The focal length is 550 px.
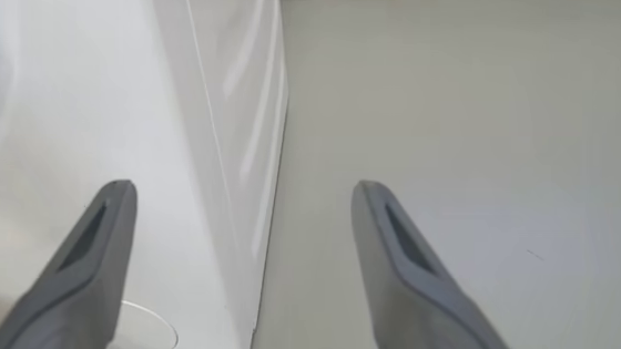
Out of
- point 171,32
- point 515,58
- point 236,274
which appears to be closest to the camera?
point 171,32

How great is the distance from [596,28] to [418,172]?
41.5 cm

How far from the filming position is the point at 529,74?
2.597 feet

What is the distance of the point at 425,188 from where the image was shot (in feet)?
2.155

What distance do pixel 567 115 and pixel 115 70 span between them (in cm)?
62.5

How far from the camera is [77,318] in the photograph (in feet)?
0.216

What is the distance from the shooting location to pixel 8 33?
0.850ft

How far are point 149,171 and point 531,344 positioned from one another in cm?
38.3

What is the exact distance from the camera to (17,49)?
257 mm

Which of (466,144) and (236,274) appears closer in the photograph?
(236,274)

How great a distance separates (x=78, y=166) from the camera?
1.045 ft

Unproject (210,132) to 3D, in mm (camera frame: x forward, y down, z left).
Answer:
(343, -27, 64)

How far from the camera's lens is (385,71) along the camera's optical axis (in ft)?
2.694

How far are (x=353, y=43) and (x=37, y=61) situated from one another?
673mm

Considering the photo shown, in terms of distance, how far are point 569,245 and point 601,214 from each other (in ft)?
0.196

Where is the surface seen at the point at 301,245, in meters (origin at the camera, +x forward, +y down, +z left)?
(0.610, 0.076, 0.011)

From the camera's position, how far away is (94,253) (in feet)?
0.242

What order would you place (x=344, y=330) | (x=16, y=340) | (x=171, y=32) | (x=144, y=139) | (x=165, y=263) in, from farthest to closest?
(x=344, y=330)
(x=165, y=263)
(x=144, y=139)
(x=171, y=32)
(x=16, y=340)

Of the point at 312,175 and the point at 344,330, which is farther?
the point at 312,175

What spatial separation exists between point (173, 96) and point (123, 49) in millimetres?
37

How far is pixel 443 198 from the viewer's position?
64.6 cm

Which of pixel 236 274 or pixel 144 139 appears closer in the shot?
pixel 144 139

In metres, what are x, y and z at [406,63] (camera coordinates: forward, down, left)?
(0.834, -0.168, -0.144)
